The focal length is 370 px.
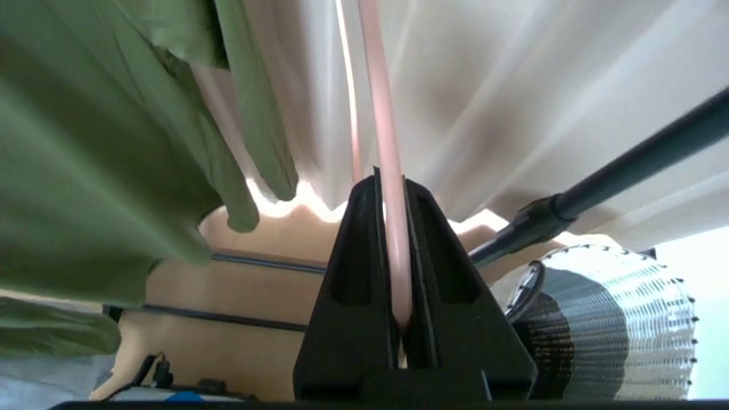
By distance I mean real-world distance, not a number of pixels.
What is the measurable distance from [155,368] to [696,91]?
115.5 cm

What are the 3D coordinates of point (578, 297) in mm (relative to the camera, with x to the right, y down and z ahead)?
(478, 203, 825)

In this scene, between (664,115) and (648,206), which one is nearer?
(664,115)

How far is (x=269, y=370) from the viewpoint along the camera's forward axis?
910 mm

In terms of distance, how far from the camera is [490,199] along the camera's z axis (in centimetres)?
94.7

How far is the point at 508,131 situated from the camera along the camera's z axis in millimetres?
647

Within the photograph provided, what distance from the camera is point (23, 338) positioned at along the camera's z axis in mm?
494

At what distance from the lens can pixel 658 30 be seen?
42.0 cm

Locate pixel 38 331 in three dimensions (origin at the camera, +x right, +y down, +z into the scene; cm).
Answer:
(-45.1, 17.4, 51.2)

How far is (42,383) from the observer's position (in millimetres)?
523

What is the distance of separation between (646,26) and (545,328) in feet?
2.345

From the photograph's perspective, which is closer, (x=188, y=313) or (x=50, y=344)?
(x=50, y=344)

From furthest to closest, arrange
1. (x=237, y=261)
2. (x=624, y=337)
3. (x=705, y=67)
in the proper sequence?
(x=237, y=261) > (x=624, y=337) > (x=705, y=67)

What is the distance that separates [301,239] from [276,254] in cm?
7.4

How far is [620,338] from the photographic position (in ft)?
2.436

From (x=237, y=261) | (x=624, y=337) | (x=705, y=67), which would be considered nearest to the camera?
(x=705, y=67)

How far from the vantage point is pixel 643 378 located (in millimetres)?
665

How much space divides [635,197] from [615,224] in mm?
145

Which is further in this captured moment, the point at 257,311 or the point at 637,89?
the point at 257,311

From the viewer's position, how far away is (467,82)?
1.693ft

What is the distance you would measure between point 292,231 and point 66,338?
520 mm

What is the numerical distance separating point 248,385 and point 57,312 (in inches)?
19.23

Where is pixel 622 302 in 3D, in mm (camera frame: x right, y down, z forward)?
(521, 193, 743)
